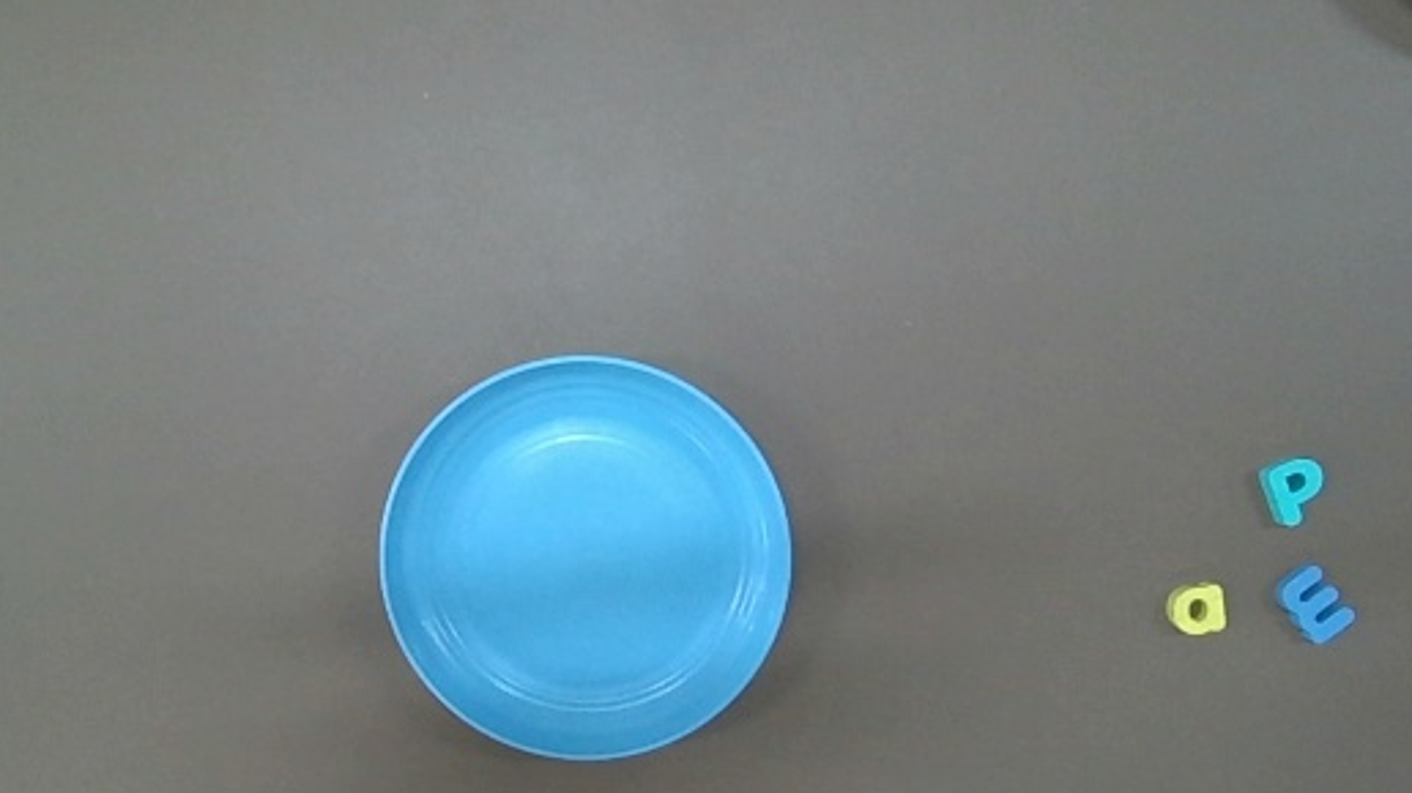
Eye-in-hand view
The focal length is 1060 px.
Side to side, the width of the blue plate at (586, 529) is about 0.196 m.
